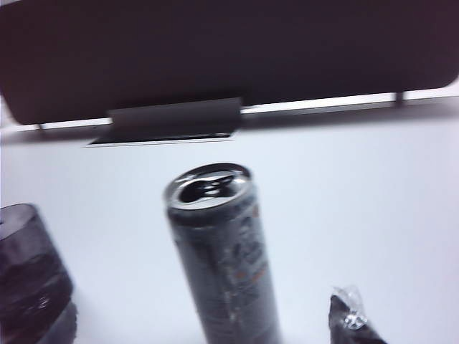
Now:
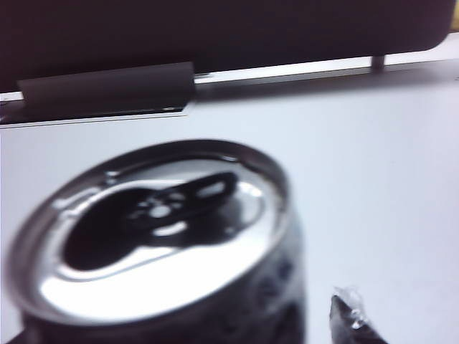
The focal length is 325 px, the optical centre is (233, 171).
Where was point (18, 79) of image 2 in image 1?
[106, 108]
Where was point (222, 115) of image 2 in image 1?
[262, 140]
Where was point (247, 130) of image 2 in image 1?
[279, 154]
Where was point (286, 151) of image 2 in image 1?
[307, 172]
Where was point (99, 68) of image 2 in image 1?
[168, 101]
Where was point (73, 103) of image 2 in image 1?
[147, 128]
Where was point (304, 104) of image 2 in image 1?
[329, 134]
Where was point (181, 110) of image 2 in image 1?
[229, 136]
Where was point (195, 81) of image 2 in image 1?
[242, 111]
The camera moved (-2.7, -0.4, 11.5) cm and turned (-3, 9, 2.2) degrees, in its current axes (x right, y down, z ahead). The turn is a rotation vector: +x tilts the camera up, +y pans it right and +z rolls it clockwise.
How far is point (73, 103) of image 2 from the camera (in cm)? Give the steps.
In image 1: (147, 128)
Lens distortion: small
Without the rotation = (147, 128) rotated by (3, -9, -2.2) degrees = (86, 112)
Shift in x = 86 − 73 = 13 px
Pixels from centre = 86 − 233 = -147 px
Depth = (focal length × move right − pixels from centre × move ahead) / shift = (325 × (-2.7) − (-147) × 11.5) / 13 = (-877.5 − (-1690.5)) / 13 = 813 / 13 = 62.5 cm
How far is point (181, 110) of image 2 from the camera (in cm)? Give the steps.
In image 1: (229, 136)
Lens distortion: small
Without the rotation = (229, 136) rotated by (3, -9, -2.2) degrees = (175, 119)
Shift in y = 119 − 110 = 9 px, too small to triangulate
Estimated depth ≈ 51.8 cm
